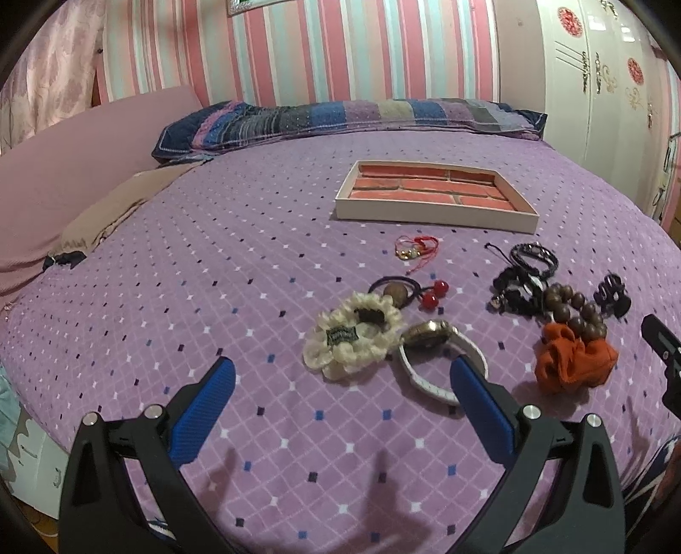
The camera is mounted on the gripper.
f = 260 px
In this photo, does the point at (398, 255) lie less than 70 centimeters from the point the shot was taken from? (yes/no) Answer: yes
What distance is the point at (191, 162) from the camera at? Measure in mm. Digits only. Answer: 1011
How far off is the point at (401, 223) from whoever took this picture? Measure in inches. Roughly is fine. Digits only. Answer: 15
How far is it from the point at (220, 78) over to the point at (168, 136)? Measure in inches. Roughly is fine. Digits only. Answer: 29
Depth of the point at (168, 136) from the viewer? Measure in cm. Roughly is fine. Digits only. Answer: 110
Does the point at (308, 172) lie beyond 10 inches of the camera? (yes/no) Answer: yes
